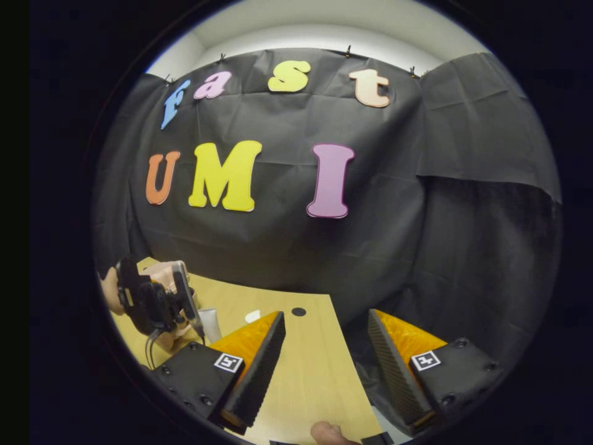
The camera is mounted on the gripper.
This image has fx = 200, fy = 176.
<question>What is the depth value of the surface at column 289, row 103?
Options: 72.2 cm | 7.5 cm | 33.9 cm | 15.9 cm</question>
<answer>72.2 cm</answer>
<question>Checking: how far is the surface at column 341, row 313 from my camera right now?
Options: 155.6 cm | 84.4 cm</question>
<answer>84.4 cm</answer>
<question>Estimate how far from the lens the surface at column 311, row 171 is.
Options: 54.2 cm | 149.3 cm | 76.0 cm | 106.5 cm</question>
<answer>76.0 cm</answer>
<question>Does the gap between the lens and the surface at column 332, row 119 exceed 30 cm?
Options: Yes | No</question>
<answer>Yes</answer>
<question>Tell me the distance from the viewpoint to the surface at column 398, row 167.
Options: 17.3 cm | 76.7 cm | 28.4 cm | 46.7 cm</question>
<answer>76.7 cm</answer>
